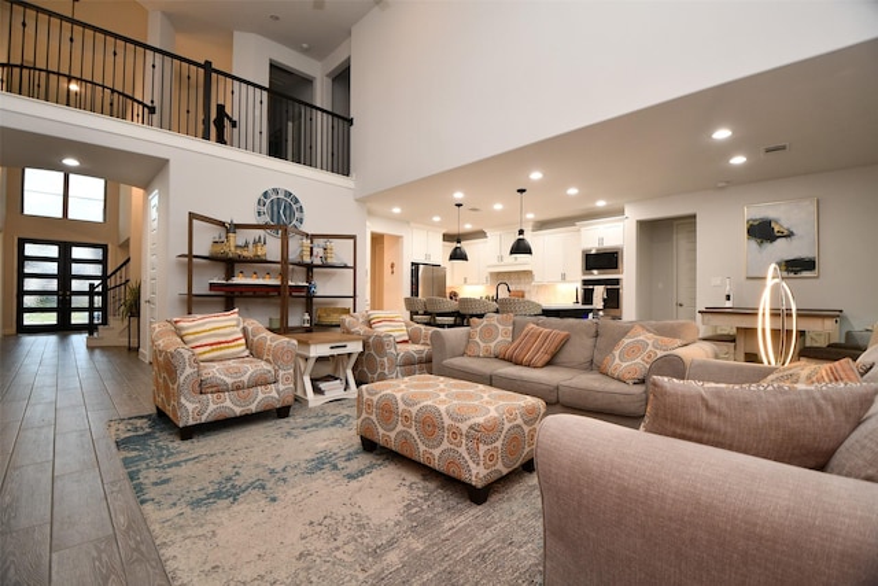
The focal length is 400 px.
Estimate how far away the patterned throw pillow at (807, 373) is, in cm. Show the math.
Endpoints: (771, 373), (867, 370)
Real size ≈ 29.6 cm
Size in pixels = √((867 − 771)² + (373 − 370)²) = 96 px
Distance from the camera = focal length × real size / size in pixels = 400 × 29.6 / 96 = 123.3 cm
